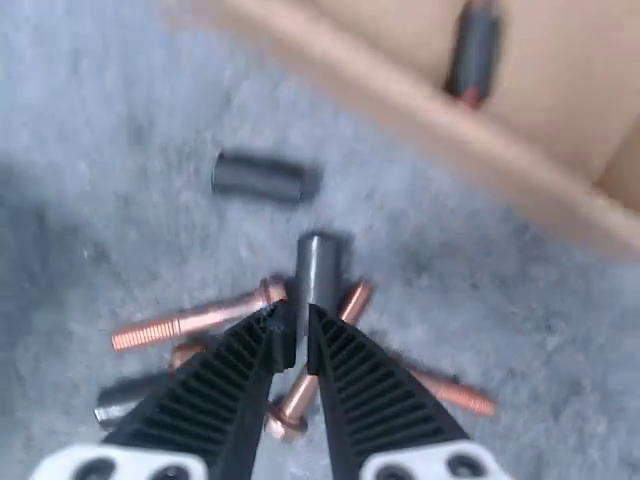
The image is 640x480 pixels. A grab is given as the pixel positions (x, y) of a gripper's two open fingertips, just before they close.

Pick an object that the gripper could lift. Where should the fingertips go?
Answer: [[252, 225], [268, 133]]

